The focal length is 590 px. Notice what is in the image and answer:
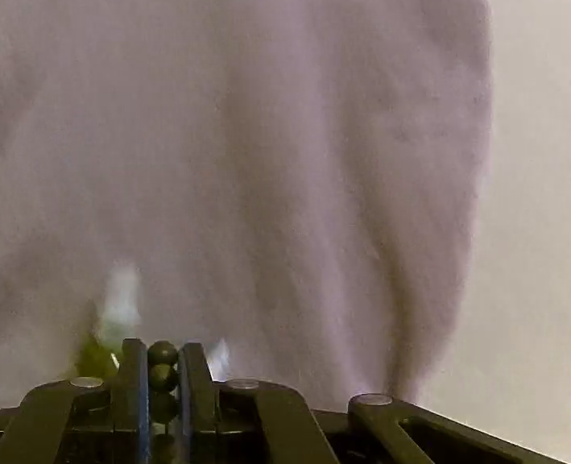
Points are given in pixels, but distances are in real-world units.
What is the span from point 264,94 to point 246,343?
6.01 inches

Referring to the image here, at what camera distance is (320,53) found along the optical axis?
0.346 metres

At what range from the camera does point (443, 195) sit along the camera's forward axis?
0.354 m

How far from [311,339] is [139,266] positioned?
0.116m

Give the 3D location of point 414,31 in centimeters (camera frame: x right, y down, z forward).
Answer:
(8.1, -11.7, 34.5)

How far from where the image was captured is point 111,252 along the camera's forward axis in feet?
1.221

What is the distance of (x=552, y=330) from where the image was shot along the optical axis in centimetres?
40.3

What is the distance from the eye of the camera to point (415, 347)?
0.371 metres

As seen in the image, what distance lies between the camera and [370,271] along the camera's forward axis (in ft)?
1.189

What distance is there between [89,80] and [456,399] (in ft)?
1.084

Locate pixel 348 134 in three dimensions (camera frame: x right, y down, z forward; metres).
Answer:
(0.038, -0.056, 0.350)

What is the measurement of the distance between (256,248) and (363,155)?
0.277 ft

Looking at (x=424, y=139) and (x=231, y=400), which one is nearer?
(x=231, y=400)

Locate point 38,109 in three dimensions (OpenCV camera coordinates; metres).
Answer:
(-0.158, -0.080, 0.362)

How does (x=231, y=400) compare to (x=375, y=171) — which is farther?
(x=375, y=171)

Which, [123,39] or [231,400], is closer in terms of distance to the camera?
[231,400]

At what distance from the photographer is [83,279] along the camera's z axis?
0.377 m

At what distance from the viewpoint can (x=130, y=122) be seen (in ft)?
1.178

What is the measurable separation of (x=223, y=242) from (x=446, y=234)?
13.6 centimetres

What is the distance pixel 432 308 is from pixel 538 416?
14.4cm

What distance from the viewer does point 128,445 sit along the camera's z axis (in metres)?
0.085
